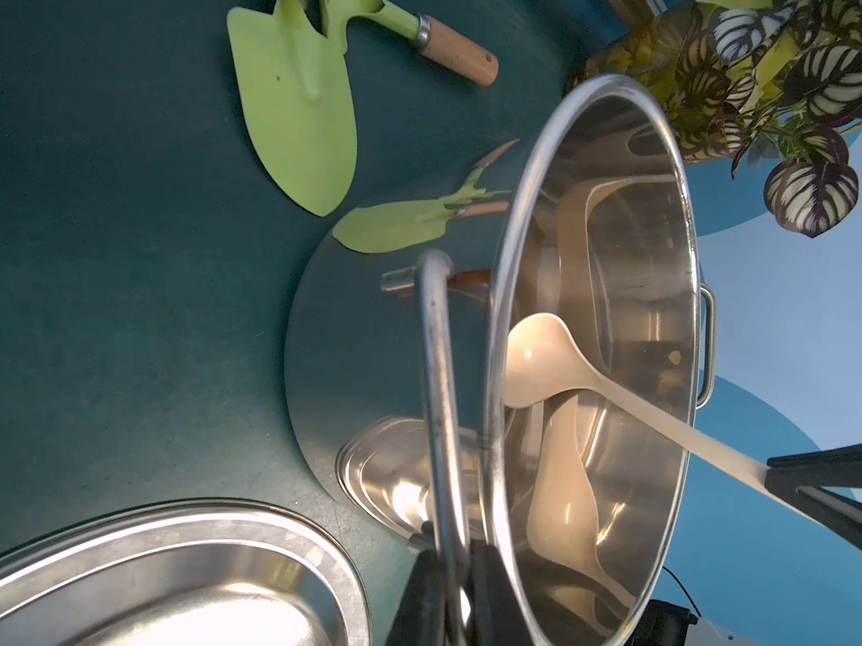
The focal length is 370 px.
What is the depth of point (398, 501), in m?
0.182
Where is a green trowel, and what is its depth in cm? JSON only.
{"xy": [290, 64], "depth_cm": 21.3}
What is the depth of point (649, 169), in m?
0.221
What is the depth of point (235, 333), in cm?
20.6
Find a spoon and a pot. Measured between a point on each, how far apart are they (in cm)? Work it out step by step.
Spoon: at (548, 366), depth ~ 30.8 cm
Pot: at (585, 260), depth ~ 28.8 cm
Gap in the image plane ~ 8.3 cm
Depth gap = 30.8 - 28.8 = 2.0 cm
Distance = sqrt(gap in the image plane**2 + depth gap**2) = sqrt(8.3**2 + 2.0**2) = 8.5 cm
